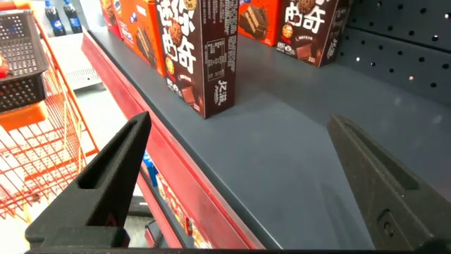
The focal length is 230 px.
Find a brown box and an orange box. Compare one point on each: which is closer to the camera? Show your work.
Brown box: at (312, 22), depth: about 36.7 cm
Orange box: at (258, 13), depth: about 43.9 cm
Depths: 36.7 < 43.9
Closer to the camera: brown box
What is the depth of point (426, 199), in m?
0.073
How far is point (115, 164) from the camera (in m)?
0.086
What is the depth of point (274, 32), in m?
0.432
